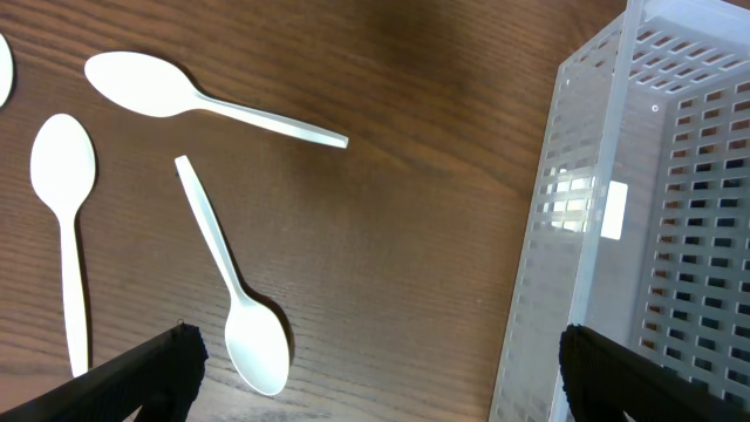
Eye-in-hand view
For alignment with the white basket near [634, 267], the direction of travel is right.
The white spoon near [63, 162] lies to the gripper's left.
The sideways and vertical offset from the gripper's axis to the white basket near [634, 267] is 8.1 inches right and 4.0 inches down.
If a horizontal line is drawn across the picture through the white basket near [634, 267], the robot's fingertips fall below it.
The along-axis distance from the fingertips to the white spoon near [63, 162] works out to 6.5 inches.
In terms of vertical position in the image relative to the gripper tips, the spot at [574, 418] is further down.
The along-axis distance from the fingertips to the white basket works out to 7.2 inches.
